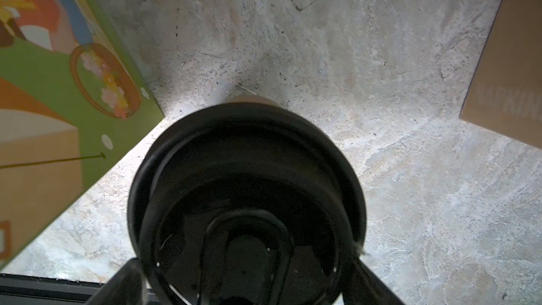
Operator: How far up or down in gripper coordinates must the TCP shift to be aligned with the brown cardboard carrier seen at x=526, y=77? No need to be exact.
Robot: up by 5 centimeters
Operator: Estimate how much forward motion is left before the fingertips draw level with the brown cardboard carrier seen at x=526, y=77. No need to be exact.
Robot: 7 centimeters
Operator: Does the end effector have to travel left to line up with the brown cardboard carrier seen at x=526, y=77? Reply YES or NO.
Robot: NO
